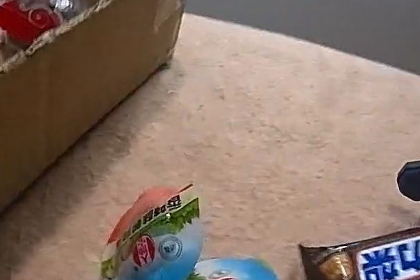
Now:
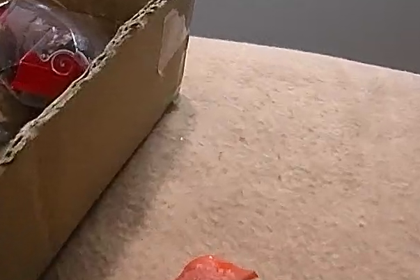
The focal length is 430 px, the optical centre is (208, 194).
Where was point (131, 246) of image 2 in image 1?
[115, 166]
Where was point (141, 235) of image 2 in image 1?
[124, 159]
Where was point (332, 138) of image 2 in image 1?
[303, 107]
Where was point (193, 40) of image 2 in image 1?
[191, 16]
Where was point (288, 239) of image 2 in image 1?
[251, 178]
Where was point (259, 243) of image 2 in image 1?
[225, 178]
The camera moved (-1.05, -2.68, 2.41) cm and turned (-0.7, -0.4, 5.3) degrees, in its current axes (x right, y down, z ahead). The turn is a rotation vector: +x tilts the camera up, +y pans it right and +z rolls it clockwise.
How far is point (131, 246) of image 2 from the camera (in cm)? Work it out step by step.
In image 1: (115, 166)
Lens distortion: small
Without the rotation = (115, 166) rotated by (0.7, 0.4, -5.3) degrees = (116, 169)
Parallax in y = 169 - 246 = -77 px
Pixels from centre = 169 - 194 = -25 px
Depth = (focal length × move down - pixels from centre × move ahead) / parallax = (430 × (-2.68) - (-25) × 2.41) / (-77) = (-1152.4 - (-60.25)) / (-77) = -1092.15 / (-77) = 14.2 cm
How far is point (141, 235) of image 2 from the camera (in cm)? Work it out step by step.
In image 1: (124, 159)
Lens distortion: small
Without the rotation = (124, 159) rotated by (0.7, 0.4, -5.3) degrees = (124, 162)
Parallax in y = 162 - 235 = -73 px
Pixels from centre = 162 - 194 = -32 px
Depth = (focal length × move down - pixels from centre × move ahead) / parallax = (430 × (-2.68) - (-32) × 2.41) / (-73) = (-1152.4 - (-77.12)) / (-73) = -1075.28 / (-73) = 14.7 cm
